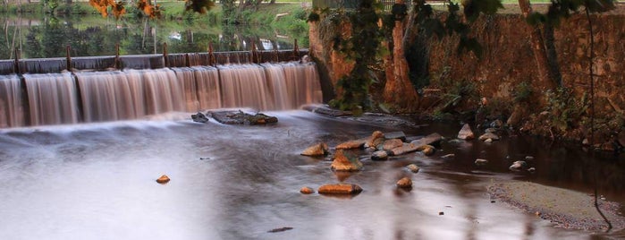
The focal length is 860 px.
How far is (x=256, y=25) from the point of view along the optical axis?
4006 centimetres

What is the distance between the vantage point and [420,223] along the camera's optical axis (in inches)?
433

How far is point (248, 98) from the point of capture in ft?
67.1

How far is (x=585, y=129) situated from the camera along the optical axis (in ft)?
52.0

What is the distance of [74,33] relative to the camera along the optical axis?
33.9 metres

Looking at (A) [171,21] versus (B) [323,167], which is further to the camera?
(A) [171,21]

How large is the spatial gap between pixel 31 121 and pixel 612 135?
11.7 metres

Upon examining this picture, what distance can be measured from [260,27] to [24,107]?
21.7m

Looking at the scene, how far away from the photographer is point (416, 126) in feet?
59.5

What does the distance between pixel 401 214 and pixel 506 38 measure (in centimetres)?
803

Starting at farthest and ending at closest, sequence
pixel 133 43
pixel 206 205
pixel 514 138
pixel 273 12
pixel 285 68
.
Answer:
pixel 273 12
pixel 133 43
pixel 285 68
pixel 514 138
pixel 206 205

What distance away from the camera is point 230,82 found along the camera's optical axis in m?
20.3

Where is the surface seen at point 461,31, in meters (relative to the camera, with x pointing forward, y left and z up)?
(3.33, -0.58, 0.34)

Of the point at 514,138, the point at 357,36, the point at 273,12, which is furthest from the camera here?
the point at 273,12

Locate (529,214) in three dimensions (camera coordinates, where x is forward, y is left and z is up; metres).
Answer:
(11.35, -2.86, -1.24)

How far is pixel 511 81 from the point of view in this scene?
1812cm

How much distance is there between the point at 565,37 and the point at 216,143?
23.3 feet

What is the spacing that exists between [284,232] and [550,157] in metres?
6.46

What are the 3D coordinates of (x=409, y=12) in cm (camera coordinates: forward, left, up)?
(2072, -235, 259)

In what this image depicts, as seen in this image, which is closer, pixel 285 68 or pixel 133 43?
pixel 285 68

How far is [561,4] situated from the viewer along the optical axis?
3.22 m

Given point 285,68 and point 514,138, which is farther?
point 285,68

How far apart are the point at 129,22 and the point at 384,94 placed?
76.8 feet
